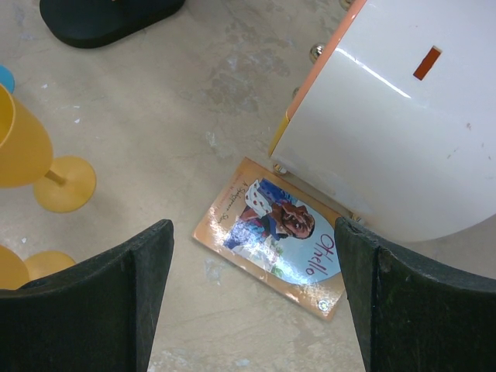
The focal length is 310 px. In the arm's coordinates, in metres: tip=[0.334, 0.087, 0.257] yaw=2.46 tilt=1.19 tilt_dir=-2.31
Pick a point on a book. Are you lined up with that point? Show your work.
Book: pixel (262, 224)
Going straight down, the gripper lands at: (229, 259)
Error right in the image ≈ 0.042 m
Error up in the image ≈ 0.043 m
Image right, in the arm's axes = (cos(yaw), sin(yaw)) = (cos(2.46), sin(2.46)) = (-0.777, 0.630)
Image up, in the arm's axes = (-sin(yaw), cos(yaw)) = (-0.630, -0.777)
Move = error right × image right + error up × image up = 0.042 × (-0.777, 0.630) + 0.043 × (-0.630, -0.777) = (-0.060, -0.007) m
Target = tip + move = (0.334, 0.087) + (-0.060, -0.007) = (0.274, 0.080) m
Distance to move = √((-0.060)² + (-0.007)²) = 0.060 m
Lined up (within 0.02 m)? 0.060 ≥ 0.02, so no
